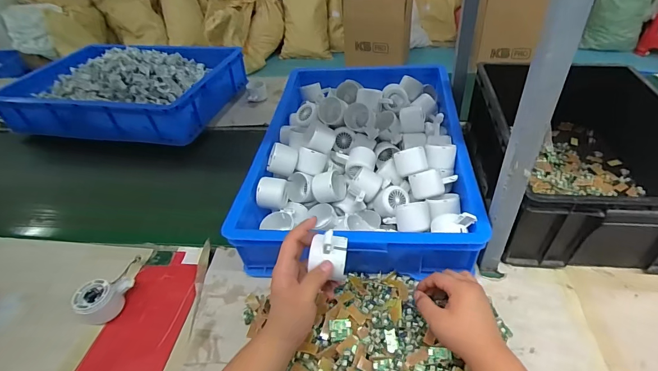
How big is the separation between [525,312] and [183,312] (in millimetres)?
560

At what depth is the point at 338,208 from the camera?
2.239 feet

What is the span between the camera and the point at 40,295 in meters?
0.76

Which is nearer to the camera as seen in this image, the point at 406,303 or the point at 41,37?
the point at 406,303

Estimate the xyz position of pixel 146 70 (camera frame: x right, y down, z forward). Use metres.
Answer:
(-0.494, -0.313, 1.000)

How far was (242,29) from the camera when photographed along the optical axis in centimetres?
253.0

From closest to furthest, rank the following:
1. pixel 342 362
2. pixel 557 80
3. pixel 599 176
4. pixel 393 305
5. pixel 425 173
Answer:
pixel 557 80 < pixel 342 362 < pixel 393 305 < pixel 425 173 < pixel 599 176

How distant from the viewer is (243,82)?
1165 mm

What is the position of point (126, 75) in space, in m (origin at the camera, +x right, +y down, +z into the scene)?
(-0.529, -0.288, 0.966)

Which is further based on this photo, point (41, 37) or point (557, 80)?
point (41, 37)

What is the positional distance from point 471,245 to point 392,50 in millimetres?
2447

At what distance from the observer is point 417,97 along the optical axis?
85.0 centimetres

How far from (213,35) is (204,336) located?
2426 mm

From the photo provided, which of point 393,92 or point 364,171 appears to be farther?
point 393,92

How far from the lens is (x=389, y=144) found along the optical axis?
0.73 metres

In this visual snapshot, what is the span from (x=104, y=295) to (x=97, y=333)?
6.6cm

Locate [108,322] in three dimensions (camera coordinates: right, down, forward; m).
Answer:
(-0.365, 0.228, 0.616)

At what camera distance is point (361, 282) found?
588mm

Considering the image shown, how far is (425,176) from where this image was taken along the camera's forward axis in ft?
2.03

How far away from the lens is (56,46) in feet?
6.92

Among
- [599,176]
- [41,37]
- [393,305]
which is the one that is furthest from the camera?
[41,37]

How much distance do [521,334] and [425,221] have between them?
0.22m

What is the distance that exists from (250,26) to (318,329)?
2.64 m
